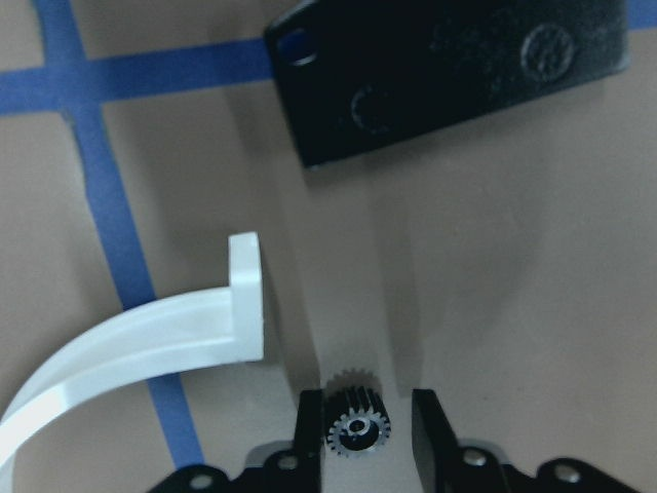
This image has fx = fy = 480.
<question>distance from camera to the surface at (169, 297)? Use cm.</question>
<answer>14 centimeters</answer>
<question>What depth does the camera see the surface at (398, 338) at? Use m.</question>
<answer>0.15 meters</answer>
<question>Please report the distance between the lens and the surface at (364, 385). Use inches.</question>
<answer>6 inches</answer>
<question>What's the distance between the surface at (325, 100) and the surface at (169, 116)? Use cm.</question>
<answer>4 centimeters</answer>
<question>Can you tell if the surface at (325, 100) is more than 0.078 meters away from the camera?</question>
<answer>yes</answer>
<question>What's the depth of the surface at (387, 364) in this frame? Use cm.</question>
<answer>16 centimeters</answer>
